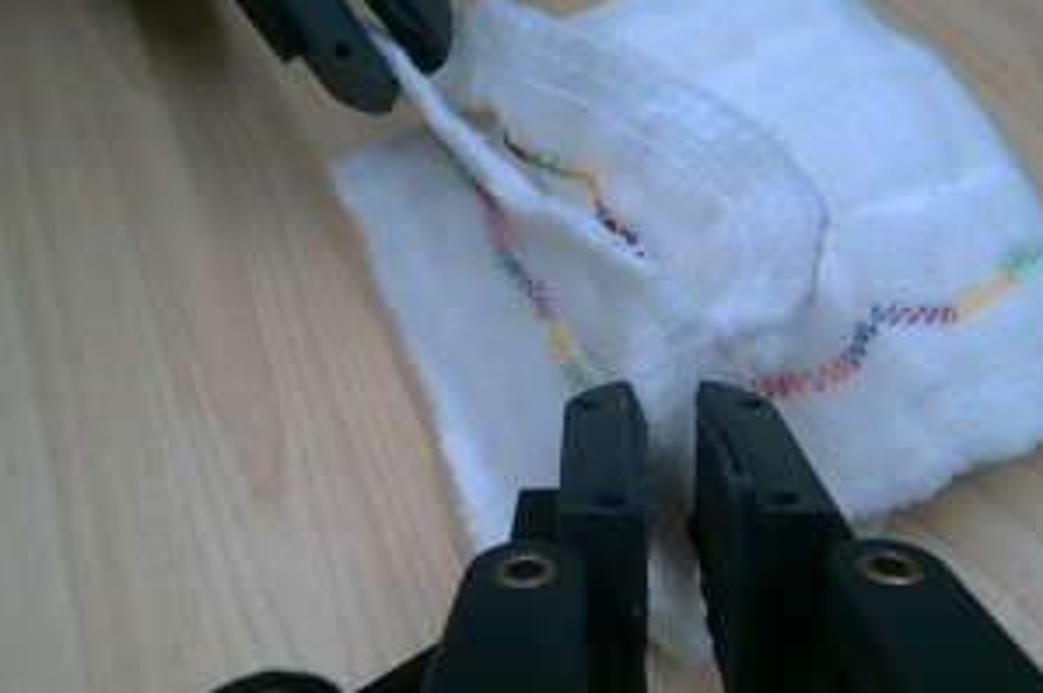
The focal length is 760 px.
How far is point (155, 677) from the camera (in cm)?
13.3
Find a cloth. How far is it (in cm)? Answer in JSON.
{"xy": [701, 194], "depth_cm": 10.8}
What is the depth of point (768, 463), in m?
0.08
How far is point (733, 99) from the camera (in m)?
0.16
